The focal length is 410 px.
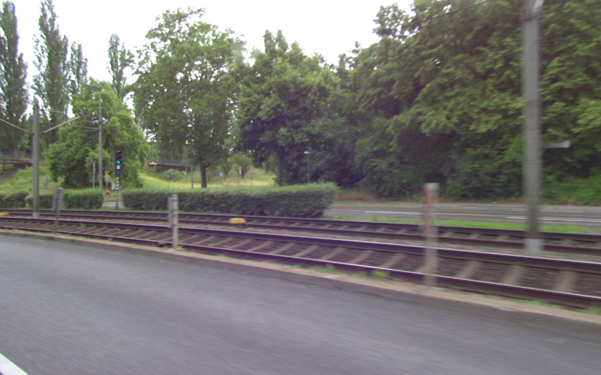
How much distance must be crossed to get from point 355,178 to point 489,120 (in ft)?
55.8

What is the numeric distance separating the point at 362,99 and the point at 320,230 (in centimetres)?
1920

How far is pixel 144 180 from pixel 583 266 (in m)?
66.9

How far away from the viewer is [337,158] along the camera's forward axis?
39288mm

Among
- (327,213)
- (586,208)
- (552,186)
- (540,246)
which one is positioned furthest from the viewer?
(552,186)

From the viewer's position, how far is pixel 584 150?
20326mm

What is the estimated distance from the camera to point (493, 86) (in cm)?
2214

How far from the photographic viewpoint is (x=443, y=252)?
744cm

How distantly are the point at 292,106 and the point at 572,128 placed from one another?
17.4m

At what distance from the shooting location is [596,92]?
67.7 ft

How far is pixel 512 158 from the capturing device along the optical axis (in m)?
20.7

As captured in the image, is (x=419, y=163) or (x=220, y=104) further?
(x=220, y=104)

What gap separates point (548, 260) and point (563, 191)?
53.2 feet

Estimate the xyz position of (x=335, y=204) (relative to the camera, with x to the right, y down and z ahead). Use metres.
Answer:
(1.32, 0.62, 15.67)

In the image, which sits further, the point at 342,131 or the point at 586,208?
the point at 342,131

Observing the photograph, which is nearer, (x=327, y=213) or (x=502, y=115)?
(x=327, y=213)

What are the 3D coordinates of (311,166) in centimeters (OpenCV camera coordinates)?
(115, -215, 4404)

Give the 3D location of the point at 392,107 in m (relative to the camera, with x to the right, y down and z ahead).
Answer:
(6.67, -5.73, 30.27)

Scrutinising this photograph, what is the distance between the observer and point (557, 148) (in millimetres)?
21453

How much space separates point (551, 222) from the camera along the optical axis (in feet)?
37.7

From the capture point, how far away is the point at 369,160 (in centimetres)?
2772

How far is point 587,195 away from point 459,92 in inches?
304

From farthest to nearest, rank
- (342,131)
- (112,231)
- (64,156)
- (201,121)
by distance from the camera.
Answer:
(64,156) > (201,121) > (342,131) > (112,231)
